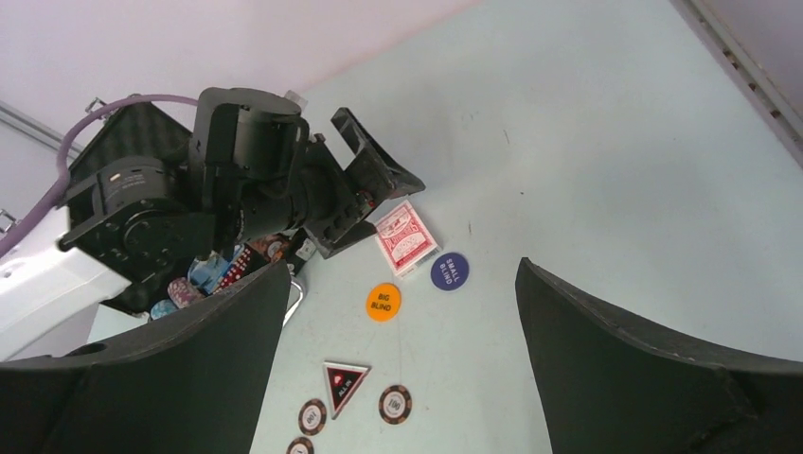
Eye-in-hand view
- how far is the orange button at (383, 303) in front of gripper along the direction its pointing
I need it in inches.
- Only counting the approach direction, the orange button at (383, 303) is forward of the fingertip plane by 6.6 in.
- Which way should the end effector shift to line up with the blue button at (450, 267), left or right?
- The blue button at (450, 267) is positioned to the gripper's right.
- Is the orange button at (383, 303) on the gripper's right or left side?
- In the photo, the orange button at (383, 303) is found to the left of the gripper.
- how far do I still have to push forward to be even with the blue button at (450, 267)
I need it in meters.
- In the pointing direction, the distance still to close between the jaws and the blue button at (450, 267) is 0.190 m.
